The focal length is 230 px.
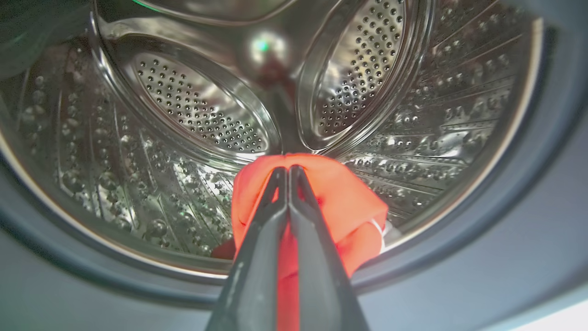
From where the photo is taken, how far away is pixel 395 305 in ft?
0.67

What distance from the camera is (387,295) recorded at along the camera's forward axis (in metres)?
0.21
